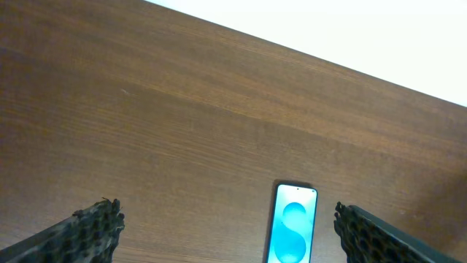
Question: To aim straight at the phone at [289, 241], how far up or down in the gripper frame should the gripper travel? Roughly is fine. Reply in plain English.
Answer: The up/down move of the end effector in its own frame that lines it up with the phone at [289, 241] is 27 cm down.

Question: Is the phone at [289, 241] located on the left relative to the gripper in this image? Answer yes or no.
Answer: No

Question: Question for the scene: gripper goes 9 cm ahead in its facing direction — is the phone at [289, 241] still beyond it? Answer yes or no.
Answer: Yes

